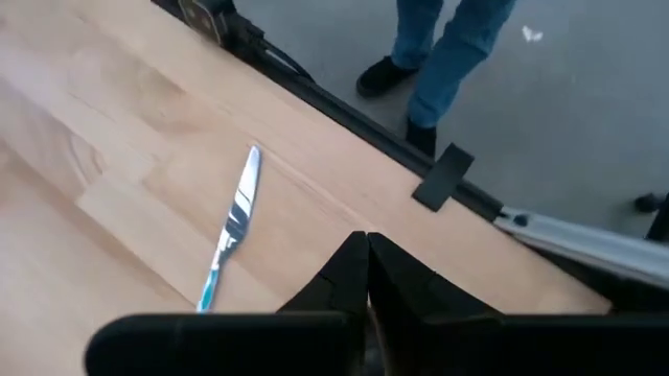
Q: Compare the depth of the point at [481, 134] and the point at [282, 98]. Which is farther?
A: The point at [481, 134]
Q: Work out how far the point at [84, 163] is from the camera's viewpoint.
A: 30.2 centimeters
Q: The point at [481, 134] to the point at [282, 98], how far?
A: 103.1 centimeters
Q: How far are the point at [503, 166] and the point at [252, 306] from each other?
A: 109.6 centimeters
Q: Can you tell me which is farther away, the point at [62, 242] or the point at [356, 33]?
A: The point at [356, 33]
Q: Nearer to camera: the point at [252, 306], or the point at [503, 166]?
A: The point at [252, 306]
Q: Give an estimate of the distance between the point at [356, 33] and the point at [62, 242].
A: 125.7 centimeters
